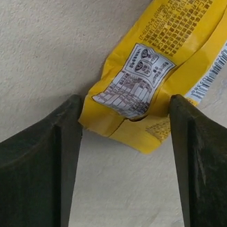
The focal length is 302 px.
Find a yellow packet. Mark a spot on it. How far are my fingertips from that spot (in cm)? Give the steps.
Where the fingertips would meet: at (126, 100), depth ≈ 15.0 cm
Yellow packet: at (197, 16), depth ≈ 13.5 cm
Forward = object depth - fingertip depth = 13.5 - 15.0 = -1.5 cm
Right of the fingertips ≈ 3.2 cm
Down from the fingertips ≈ -3.9 cm
Straight-line distance = √(forward² + right² + down²) = √((-1.5)² + 3.2² + (-3.9)²) = 5.3 cm
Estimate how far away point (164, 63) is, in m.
0.143
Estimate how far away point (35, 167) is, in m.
0.072
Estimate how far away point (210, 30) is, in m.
0.139
